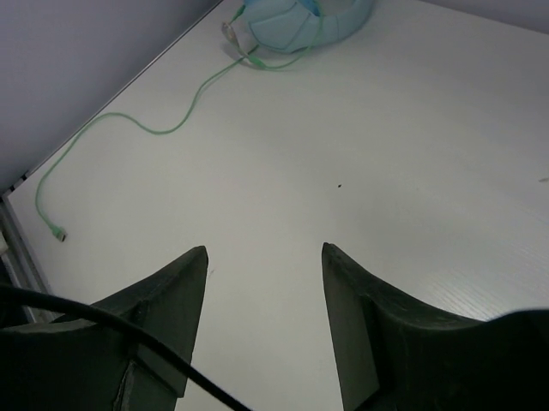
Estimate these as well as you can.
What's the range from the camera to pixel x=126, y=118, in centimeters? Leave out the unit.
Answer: 60.9
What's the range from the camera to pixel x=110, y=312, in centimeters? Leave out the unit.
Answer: 7.6
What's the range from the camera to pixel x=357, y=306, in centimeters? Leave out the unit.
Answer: 8.8
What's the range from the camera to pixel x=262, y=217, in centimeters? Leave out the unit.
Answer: 43.1
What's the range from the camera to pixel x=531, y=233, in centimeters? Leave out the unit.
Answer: 33.0
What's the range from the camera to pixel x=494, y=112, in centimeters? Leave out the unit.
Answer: 39.7
